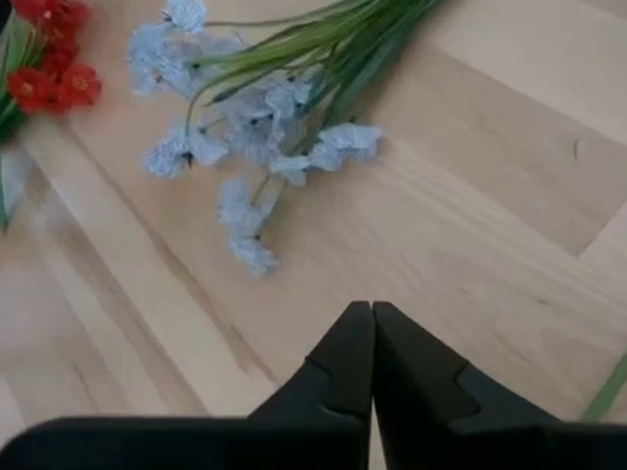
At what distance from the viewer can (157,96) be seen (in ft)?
1.140

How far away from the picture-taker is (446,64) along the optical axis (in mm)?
233

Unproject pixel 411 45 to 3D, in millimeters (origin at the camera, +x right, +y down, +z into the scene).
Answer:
(52, -100, 246)

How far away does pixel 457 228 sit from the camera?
216 millimetres

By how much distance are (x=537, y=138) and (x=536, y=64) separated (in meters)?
0.036

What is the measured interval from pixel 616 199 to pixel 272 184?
0.174 meters

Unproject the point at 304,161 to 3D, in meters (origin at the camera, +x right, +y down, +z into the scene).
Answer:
(-0.004, -0.037, 0.237)

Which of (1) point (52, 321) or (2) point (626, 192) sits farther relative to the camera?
(1) point (52, 321)

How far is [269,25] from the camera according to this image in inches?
11.86

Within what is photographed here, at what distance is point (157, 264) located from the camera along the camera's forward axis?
31.5 cm

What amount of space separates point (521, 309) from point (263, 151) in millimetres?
151

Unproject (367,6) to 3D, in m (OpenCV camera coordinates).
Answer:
(0.028, -0.115, 0.235)

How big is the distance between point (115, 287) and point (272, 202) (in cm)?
14.1

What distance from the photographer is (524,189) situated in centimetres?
20.4

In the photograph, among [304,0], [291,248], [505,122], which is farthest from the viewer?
[304,0]

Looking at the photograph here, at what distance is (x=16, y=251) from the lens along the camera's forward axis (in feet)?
1.341

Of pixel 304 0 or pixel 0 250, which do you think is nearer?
pixel 304 0

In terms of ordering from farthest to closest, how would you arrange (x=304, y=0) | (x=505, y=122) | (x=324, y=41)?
(x=304, y=0)
(x=324, y=41)
(x=505, y=122)

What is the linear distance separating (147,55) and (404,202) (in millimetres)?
142

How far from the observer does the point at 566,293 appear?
18.8 centimetres

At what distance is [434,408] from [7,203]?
0.473m

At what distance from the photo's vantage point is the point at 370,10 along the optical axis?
0.235m

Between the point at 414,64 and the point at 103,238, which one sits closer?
the point at 414,64
